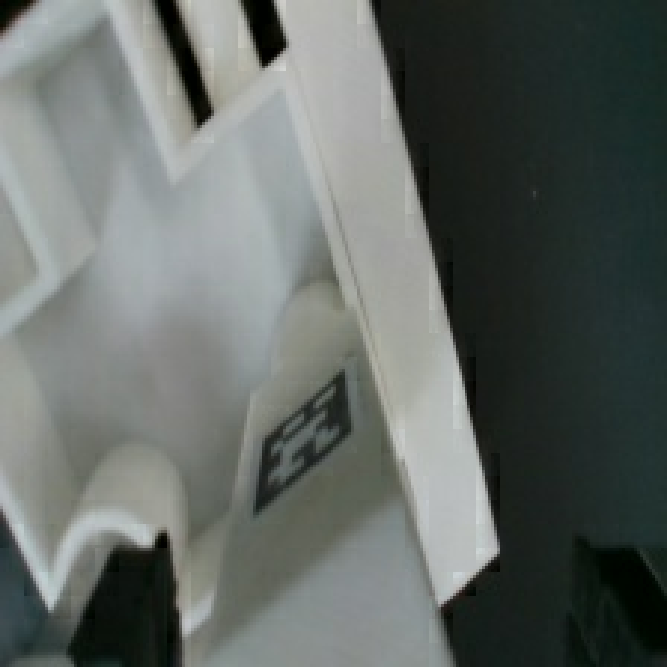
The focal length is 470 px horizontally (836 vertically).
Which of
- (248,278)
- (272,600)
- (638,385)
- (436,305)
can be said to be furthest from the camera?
(638,385)

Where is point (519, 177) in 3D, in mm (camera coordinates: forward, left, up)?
(156, -60, 28)

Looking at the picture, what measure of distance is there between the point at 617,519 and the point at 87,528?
0.186m

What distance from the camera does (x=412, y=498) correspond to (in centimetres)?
13.9

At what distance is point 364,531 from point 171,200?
0.333 ft

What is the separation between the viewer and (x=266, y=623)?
2.70 inches

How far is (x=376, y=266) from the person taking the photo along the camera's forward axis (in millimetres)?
126

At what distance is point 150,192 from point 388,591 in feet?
0.352

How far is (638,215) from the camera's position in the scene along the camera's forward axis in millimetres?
163

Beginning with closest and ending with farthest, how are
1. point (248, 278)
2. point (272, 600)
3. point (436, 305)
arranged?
point (272, 600)
point (436, 305)
point (248, 278)

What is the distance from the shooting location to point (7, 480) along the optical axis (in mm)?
127

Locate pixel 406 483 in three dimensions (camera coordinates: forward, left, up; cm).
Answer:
(13.6, -2.0, -2.5)

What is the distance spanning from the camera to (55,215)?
125 mm

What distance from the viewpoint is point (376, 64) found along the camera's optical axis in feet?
0.385

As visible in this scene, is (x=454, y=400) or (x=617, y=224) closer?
(x=454, y=400)

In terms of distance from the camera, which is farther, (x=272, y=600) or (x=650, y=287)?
(x=650, y=287)

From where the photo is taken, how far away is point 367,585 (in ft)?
0.224

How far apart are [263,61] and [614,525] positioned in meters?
0.162

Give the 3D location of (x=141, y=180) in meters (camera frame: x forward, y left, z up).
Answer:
(0.142, 0.059, 0.025)

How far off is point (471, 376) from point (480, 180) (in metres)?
0.039

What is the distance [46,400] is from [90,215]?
37mm

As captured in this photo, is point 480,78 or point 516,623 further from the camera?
point 516,623

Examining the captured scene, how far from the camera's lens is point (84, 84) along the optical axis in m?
0.136
